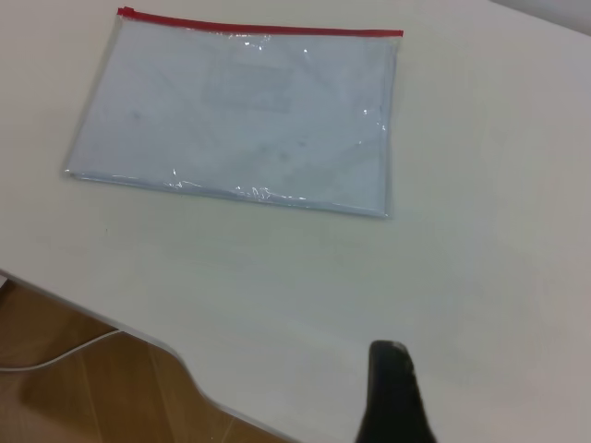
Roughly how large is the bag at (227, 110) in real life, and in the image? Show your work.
True size ≈ 31.4 cm
Edge pixels: (89, 99), (389, 124)
Apparent size = √((389 - 89)² + (124 - 99)²) = 301 px
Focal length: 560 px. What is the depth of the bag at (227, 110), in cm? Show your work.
Distance from the camera = focal length × true size / apparent size = 560 × 31.4 / 301 = 58.4 cm
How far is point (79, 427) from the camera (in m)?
1.109
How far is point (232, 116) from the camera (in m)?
0.587
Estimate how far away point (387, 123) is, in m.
0.595
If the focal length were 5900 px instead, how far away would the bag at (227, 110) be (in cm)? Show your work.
Distance from the camera = focal length × true size / apparent size = 5900 × 31.4 / 301 = 615.5 cm
